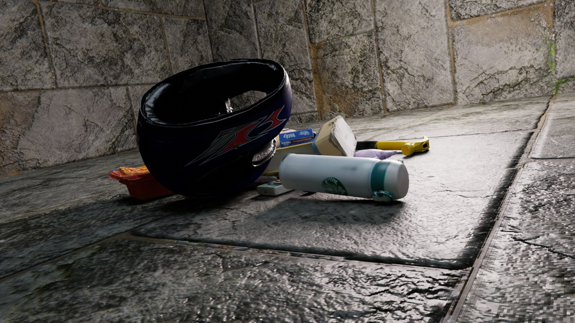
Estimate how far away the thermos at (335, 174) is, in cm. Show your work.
Edge pixels: (278, 172), (409, 182)
Actual span across the view ≈ 21.7 cm
Span in pixels = √((409 - 278)² + (182 - 172)²) = 131 px
Focal length ≈ 410 px
Distance = focal length × actual span / span in pixels = 410 × 21.7 / 131 = 67.9 cm
